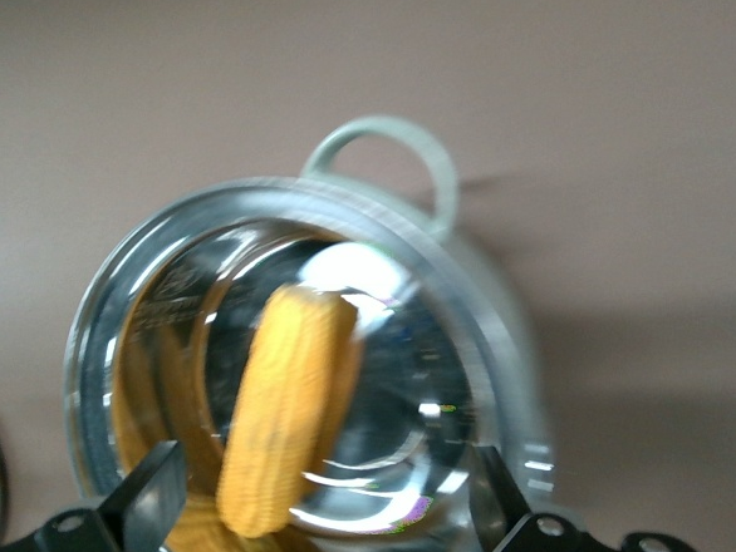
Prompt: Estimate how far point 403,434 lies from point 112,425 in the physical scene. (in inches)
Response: 6

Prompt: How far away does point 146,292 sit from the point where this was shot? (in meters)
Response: 0.26

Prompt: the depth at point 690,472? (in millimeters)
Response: 290

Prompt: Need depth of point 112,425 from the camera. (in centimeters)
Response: 26

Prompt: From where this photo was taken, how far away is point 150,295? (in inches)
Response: 10

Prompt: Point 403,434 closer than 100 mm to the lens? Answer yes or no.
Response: no

